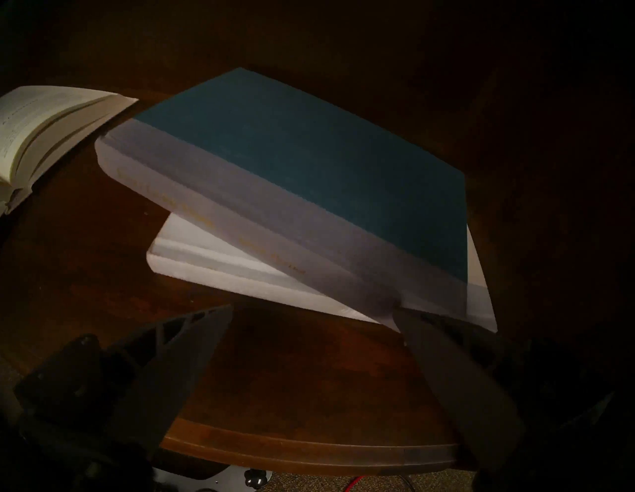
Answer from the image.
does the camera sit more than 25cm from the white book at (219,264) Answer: no
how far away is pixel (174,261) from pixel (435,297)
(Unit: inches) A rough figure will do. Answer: Roughly 6in in a straight line.
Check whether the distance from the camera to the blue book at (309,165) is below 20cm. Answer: yes
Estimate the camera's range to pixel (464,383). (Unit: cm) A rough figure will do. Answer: The camera is 6cm from pixel (464,383).
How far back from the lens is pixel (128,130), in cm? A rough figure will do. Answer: 13cm from the camera.
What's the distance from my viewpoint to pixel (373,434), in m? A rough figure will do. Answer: 0.12m, roughly.
